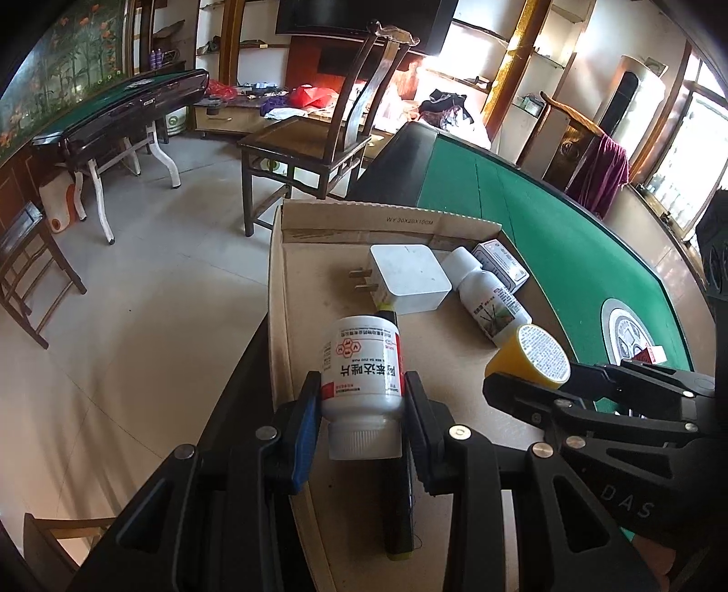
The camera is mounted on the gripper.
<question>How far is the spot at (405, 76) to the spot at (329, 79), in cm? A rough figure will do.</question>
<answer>58cm</answer>
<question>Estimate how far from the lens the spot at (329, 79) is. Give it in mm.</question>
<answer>1622mm</answer>
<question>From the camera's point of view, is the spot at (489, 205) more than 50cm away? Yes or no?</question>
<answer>no</answer>
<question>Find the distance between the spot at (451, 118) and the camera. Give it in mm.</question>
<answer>1371mm</answer>
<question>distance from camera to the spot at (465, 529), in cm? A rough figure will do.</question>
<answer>4cm</answer>
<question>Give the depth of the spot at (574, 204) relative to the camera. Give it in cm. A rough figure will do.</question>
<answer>49cm</answer>
